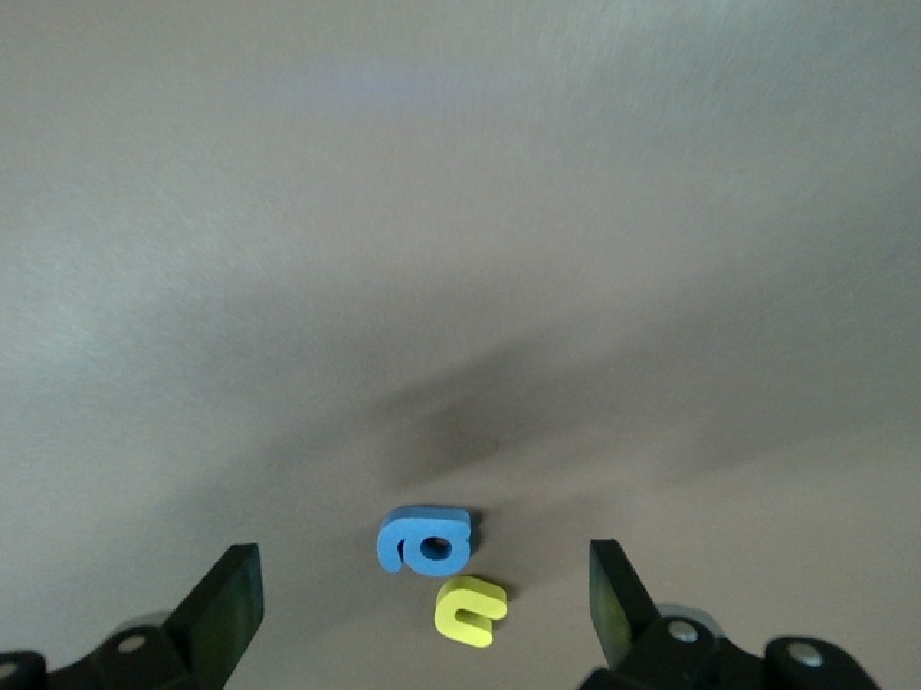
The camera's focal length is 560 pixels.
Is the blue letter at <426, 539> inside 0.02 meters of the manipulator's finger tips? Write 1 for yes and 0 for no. 0
